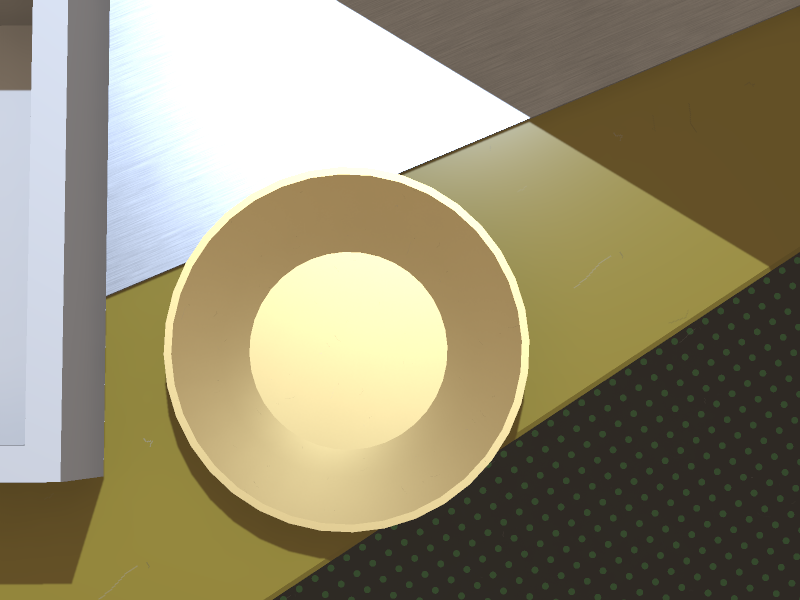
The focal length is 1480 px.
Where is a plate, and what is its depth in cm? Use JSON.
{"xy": [346, 349], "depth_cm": 60.6}
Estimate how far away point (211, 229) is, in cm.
59.2
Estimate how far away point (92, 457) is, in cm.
58.3
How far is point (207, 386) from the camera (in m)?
0.594
